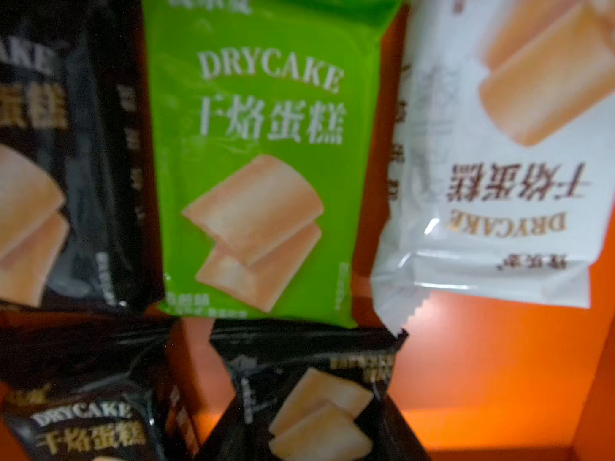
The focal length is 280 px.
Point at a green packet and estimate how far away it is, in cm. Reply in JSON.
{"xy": [265, 71], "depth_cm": 5.3}
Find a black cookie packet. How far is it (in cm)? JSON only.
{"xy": [313, 440], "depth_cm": 6.9}
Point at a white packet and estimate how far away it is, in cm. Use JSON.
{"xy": [526, 85], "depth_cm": 5.1}
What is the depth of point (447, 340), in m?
0.084
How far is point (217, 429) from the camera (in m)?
0.072
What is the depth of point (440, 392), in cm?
9.0
